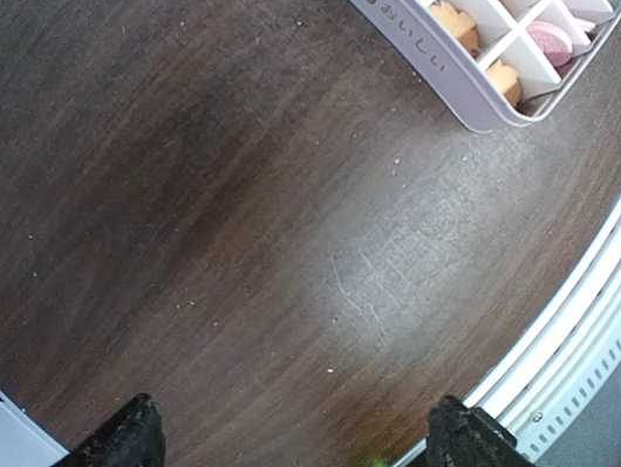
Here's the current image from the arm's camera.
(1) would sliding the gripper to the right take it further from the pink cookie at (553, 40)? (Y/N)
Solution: N.
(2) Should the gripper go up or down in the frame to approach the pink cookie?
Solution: Up.
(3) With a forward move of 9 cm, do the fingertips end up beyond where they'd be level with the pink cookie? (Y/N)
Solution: N.
